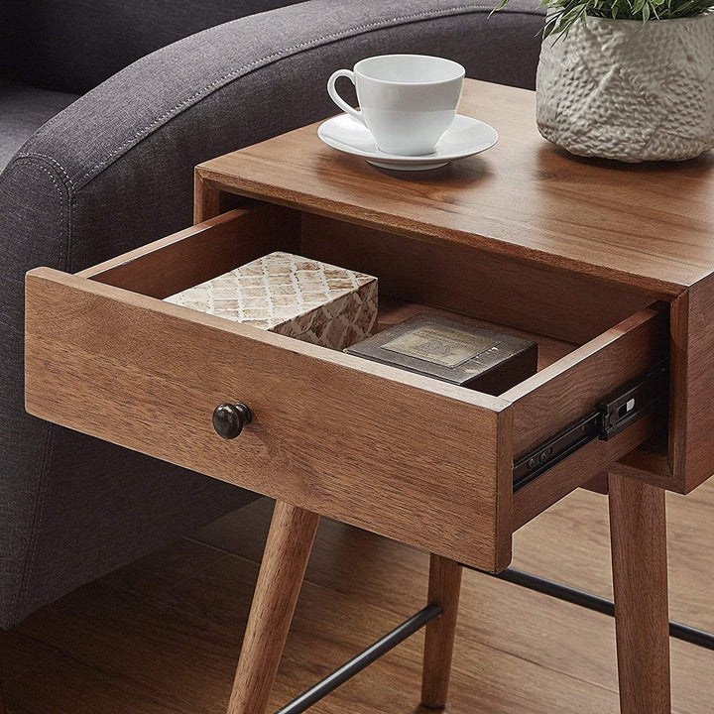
- Distance of the white ceramic teacup at pixel [404, 99] from the lens?
- 1.53 m
- Order the open drawer at pixel [323, 392] and the tapered wooden table leg at pixel [641, 596] by distance to the camera: which is closest?
- The open drawer
- How far does the decorative book box at pixel [293, 298] lie from the point of view of this shot?
- 1.49 m
